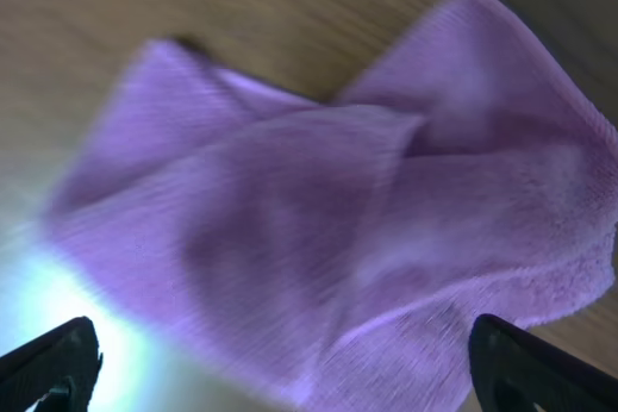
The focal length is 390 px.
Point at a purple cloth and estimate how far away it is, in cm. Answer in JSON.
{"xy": [306, 230], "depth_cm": 16.6}
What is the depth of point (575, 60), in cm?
17.1
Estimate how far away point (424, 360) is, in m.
0.177
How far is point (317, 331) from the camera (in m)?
0.166
